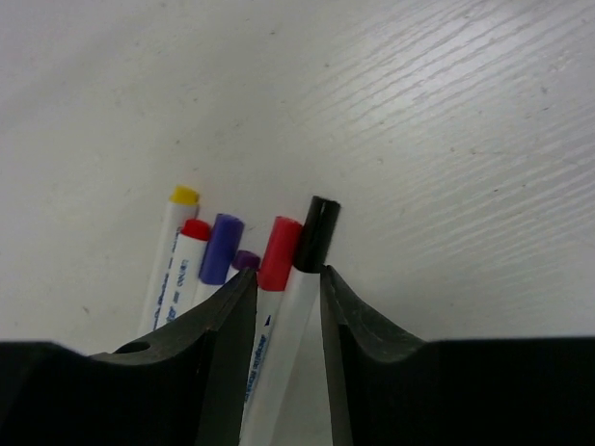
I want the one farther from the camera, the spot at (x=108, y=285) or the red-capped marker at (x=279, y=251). the spot at (x=108, y=285)
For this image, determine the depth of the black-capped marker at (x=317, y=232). 15.2 cm
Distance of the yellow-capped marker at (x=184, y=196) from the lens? 16.9 cm
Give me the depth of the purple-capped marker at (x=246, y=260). 16.1 cm
